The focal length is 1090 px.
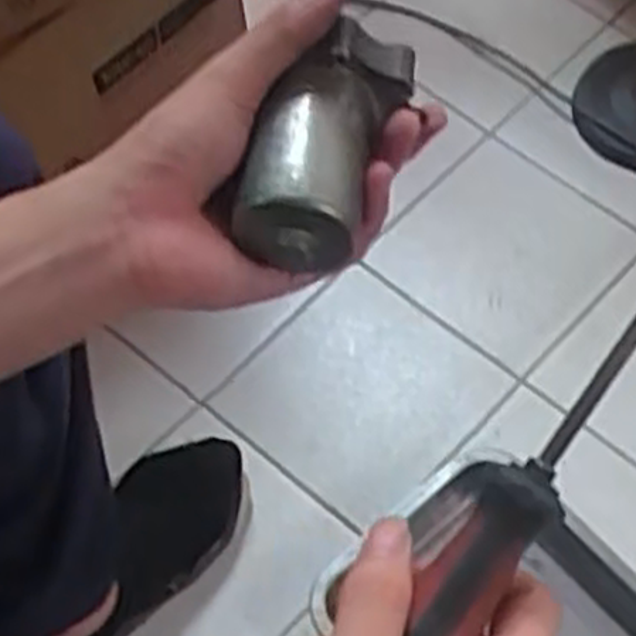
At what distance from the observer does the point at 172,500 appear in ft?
2.778

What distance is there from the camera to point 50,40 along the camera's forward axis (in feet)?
2.823

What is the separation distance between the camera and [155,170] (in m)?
0.415

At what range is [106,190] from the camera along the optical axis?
416 millimetres

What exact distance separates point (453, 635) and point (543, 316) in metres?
0.677

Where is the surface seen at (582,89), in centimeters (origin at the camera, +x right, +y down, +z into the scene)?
(25.7, -21.9, 106.1)

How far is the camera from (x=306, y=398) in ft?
3.081

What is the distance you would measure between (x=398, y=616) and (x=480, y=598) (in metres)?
0.025

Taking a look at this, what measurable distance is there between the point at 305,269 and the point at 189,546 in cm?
45.7

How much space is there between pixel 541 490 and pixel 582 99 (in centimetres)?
80.1

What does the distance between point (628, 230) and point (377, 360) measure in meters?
0.264

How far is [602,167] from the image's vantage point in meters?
1.032

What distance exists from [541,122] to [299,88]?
66.8 centimetres

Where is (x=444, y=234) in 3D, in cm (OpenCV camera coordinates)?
(11.8, -7.6, 101.8)

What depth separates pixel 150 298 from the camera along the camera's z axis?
16.76 inches

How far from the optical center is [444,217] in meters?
1.026

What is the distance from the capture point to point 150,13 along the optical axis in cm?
90.1

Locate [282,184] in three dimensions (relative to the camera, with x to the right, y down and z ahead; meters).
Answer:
(-0.012, -0.048, 0.410)
